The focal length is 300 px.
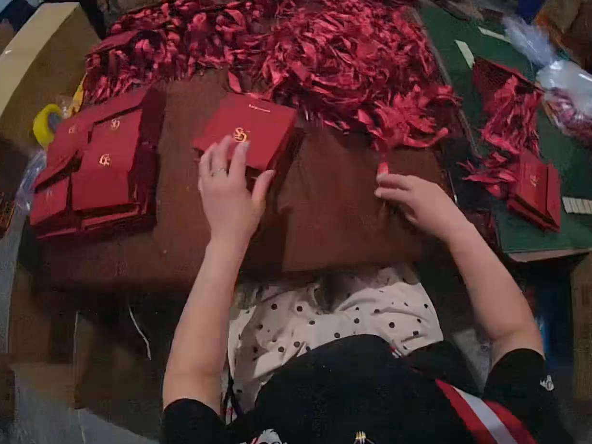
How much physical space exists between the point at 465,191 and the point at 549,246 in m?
0.230

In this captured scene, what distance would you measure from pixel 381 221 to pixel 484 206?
207 mm

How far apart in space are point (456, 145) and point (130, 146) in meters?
0.622

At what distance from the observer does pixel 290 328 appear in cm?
50.2

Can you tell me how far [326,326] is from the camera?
0.496 metres

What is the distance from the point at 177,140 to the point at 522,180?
2.365 ft

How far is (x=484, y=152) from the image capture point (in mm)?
501

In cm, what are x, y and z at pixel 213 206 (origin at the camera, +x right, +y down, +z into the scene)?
(-11.0, -2.1, 38.4)

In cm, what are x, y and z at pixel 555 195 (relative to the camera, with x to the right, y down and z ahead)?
(53.5, -6.9, 43.5)

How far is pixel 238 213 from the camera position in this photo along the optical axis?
0.386 meters

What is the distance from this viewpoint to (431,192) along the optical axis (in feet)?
1.378

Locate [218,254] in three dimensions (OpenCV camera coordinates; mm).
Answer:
(-102, 41, 375)

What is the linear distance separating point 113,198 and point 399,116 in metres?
0.536

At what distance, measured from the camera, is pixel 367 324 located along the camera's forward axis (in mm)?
501

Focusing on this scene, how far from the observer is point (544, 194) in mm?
436

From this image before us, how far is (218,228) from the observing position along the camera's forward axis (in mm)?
380

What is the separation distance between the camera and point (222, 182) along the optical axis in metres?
0.386
